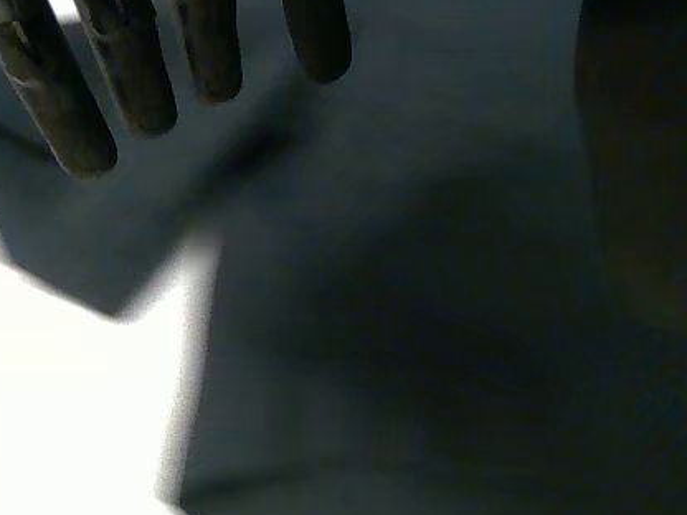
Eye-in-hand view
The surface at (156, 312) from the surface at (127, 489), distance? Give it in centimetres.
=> 8.6cm
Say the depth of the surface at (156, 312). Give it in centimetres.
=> 32.1cm
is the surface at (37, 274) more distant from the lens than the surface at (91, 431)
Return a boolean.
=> True
